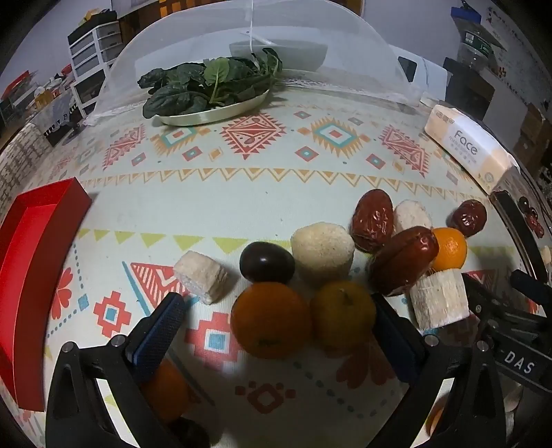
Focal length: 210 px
the surface at (423, 277) z-depth: 96 mm
sensor-to-surface at (356, 385) distance: 86 mm
the surface at (331, 260) to the surface at (423, 277) dist: 57 mm
3D dist the surface at (127, 298) to the surface at (381, 385): 164 mm
depth reading for the surface at (339, 85): 280 mm
depth of the surface at (331, 260): 103 mm
camera range to the surface at (381, 385): 85 mm
range to the surface at (127, 298): 111 mm
